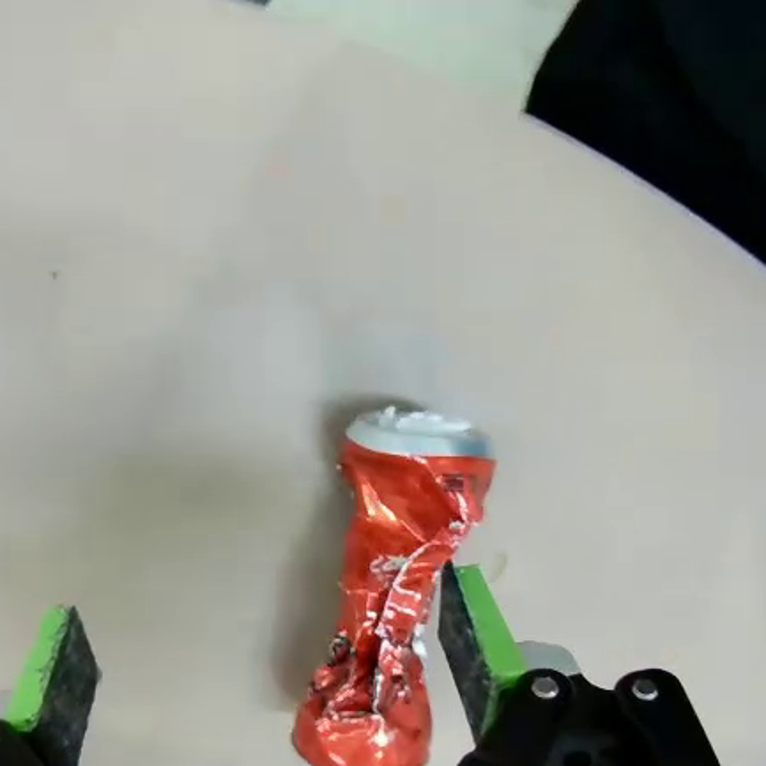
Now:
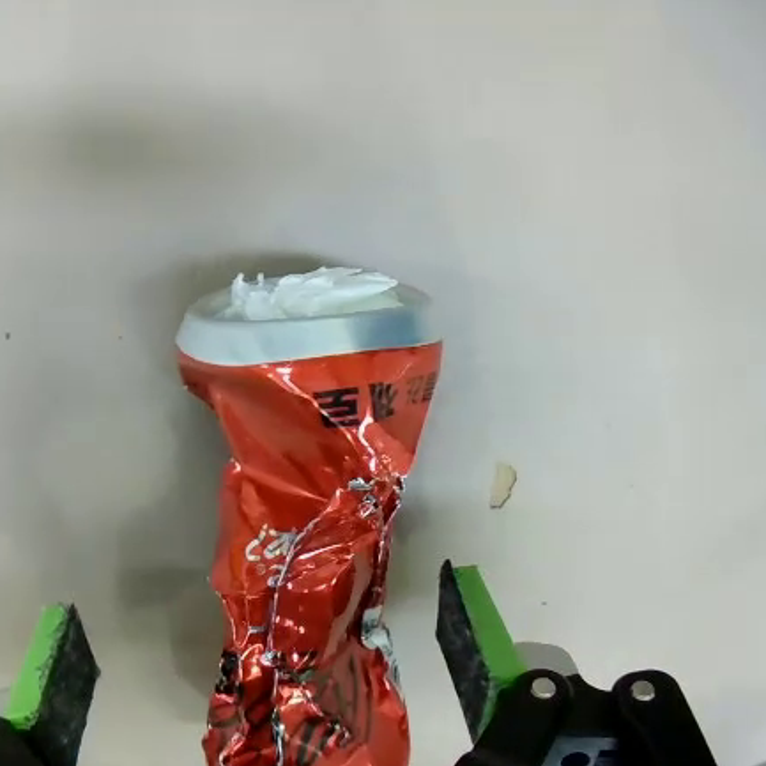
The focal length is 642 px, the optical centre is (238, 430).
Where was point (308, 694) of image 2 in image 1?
[389, 663]
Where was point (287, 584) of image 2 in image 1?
[396, 587]
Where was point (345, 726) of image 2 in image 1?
[404, 690]
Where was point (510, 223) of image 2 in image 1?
[520, 402]
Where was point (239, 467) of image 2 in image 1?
[368, 518]
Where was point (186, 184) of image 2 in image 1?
[344, 346]
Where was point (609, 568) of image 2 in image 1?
[552, 635]
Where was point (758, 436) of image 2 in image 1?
[661, 557]
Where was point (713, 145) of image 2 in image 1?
[654, 362]
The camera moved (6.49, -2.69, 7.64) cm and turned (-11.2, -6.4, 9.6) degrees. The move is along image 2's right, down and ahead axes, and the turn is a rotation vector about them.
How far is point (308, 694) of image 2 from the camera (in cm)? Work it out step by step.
Same point in image 1: (389, 663)
Lens distortion: too large to triangulate
Depth by eye ≈ 12.0 cm
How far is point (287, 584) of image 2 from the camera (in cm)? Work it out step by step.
Same point in image 1: (396, 587)
Lens distortion: small
Without the rotation = (396, 587) rotated by (11.2, 6.4, -9.6) degrees = (484, 428)
Disparity in x = 484 - 287 = 197 px
Pixels from centre = 484 - 238 = 246 px
Depth = (focal length · move right - pixels from centre · move ahead) / disparity = (642 · 6.49 - 246 · 7.64) / 197 = (4166.58 - 1879.44) / 197 = 2287.14 / 197 = 11.6 cm
